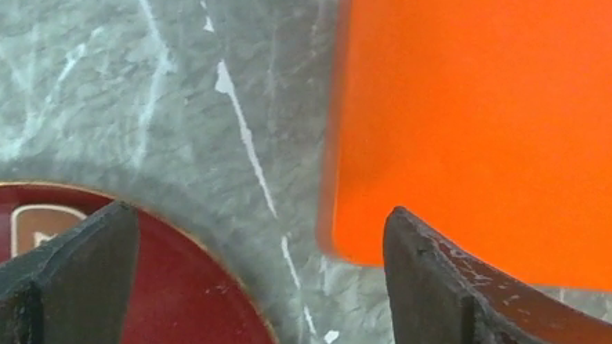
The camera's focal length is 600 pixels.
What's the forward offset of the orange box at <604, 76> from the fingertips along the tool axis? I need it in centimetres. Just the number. 14.4
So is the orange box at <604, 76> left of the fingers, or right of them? right
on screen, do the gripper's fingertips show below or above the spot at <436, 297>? above
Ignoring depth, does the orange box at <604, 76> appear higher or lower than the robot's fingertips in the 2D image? higher
